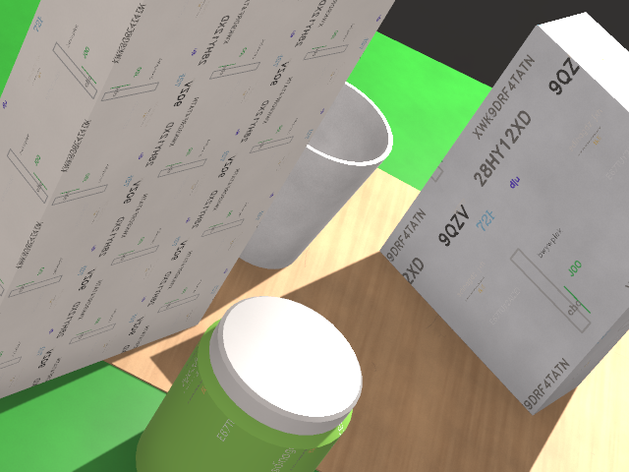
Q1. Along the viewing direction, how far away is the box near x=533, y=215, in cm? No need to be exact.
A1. 93 centimeters

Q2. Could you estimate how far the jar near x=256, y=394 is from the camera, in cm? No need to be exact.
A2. 70 centimeters

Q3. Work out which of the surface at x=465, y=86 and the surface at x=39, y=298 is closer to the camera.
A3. The surface at x=39, y=298

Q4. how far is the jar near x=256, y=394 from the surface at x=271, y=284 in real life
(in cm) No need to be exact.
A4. 24 centimeters

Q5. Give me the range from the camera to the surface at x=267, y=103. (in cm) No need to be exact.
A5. 72 centimeters

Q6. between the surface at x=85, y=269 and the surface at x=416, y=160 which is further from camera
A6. The surface at x=416, y=160

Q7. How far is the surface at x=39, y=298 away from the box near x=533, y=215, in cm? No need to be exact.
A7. 35 centimeters

